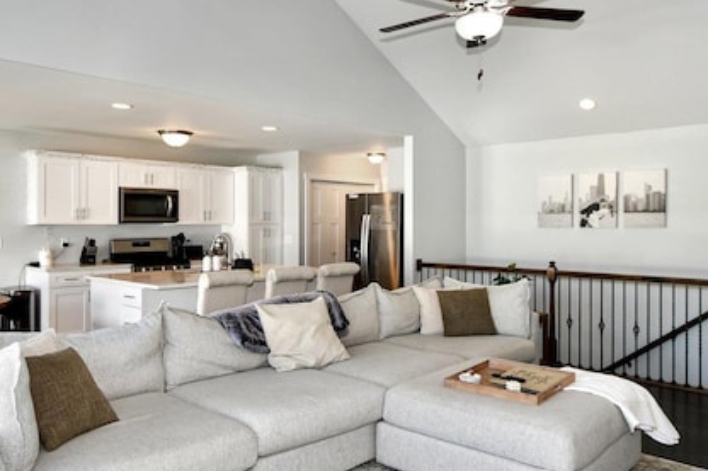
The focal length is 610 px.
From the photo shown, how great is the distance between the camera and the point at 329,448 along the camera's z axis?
10.7 feet

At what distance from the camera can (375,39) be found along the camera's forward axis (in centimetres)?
624

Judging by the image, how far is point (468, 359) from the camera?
423cm

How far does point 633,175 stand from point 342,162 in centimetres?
431

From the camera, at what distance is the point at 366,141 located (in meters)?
7.38

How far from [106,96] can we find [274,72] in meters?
1.43

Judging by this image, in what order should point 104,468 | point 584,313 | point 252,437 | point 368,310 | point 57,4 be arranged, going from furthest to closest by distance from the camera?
1. point 584,313
2. point 368,310
3. point 57,4
4. point 252,437
5. point 104,468

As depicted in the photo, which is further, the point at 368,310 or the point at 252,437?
the point at 368,310

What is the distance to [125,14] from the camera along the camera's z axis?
4.25m

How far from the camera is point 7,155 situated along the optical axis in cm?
655

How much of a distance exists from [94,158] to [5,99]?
6.58 feet

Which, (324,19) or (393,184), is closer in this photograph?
(324,19)

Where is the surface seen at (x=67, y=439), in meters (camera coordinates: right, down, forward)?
(-1.21, 0.86, 2.57)

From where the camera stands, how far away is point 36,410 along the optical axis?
2506mm

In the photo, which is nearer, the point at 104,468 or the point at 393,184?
the point at 104,468

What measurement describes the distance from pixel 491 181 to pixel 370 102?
2.22 meters

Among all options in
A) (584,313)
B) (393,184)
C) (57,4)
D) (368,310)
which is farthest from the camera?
(393,184)

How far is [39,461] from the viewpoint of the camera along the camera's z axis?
2377 millimetres

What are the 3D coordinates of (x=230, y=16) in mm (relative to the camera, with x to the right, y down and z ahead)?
(-1004, -1787, 4910)

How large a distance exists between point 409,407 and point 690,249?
14.2ft

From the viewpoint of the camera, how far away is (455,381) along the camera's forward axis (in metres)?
3.41

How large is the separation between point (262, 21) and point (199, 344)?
2.95m

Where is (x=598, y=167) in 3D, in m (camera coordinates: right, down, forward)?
(2.76, -0.77, 6.83)
